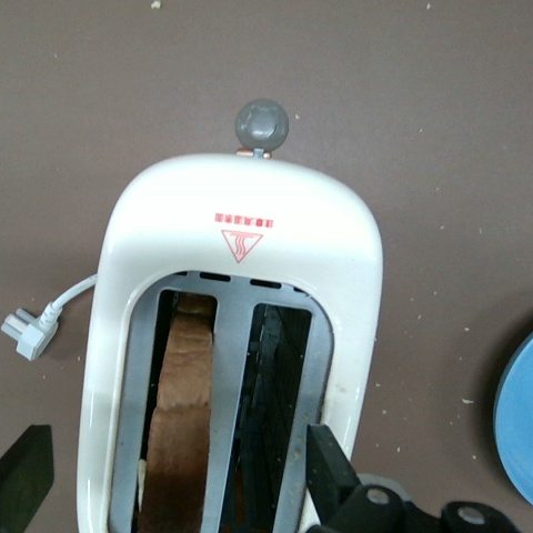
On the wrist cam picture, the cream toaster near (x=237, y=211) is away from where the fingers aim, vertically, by 3 inches up.
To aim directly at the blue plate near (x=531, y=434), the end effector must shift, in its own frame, down.
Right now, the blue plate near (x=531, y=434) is 13 inches from the gripper tips.
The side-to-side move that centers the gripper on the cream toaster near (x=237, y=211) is 1 inch to the right.
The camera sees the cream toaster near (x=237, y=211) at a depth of 7 inches.
